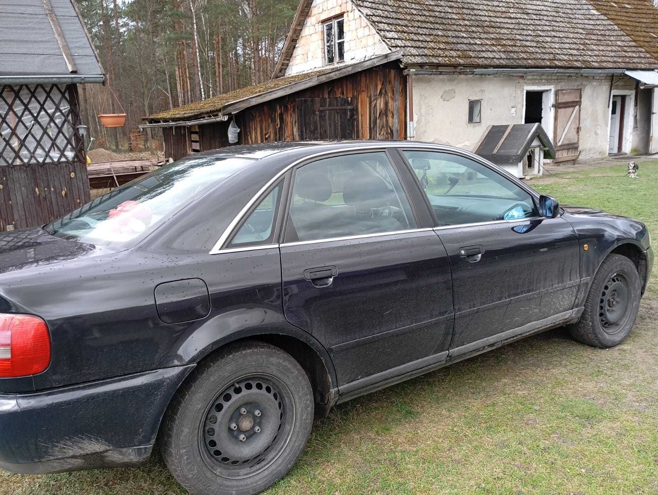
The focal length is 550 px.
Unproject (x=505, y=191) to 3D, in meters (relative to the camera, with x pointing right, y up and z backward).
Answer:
(1.21, 0.39, -3.78)

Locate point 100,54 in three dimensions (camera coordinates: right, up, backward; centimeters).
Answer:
(-1568, 1320, -3772)

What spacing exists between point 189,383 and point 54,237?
1.11 m

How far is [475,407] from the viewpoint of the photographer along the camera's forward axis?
3.42m

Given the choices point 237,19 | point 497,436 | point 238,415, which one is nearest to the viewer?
point 238,415

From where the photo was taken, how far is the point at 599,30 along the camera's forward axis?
19.2 m

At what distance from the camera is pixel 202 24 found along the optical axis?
3297cm

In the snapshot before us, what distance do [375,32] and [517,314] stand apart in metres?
12.9

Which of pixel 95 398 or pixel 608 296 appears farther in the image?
pixel 608 296

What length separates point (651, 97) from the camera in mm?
20203

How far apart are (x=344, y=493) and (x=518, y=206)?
220 cm

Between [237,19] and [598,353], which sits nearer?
[598,353]

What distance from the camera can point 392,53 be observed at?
1341 centimetres

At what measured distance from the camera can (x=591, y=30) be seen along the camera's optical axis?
19.1 metres

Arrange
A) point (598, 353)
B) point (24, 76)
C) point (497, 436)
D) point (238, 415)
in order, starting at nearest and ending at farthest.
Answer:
1. point (238, 415)
2. point (497, 436)
3. point (598, 353)
4. point (24, 76)

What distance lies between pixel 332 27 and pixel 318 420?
53.3ft

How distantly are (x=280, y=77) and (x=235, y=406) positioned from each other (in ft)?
62.3

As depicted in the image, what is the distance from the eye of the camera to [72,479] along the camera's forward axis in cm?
282

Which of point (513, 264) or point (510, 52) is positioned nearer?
point (513, 264)

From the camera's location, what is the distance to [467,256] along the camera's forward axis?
3.29 metres

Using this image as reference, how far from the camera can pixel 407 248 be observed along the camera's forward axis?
3.07 meters

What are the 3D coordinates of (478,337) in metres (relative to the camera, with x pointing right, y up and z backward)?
(0.93, -0.56, -3.43)

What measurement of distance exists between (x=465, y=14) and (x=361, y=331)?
16336 mm
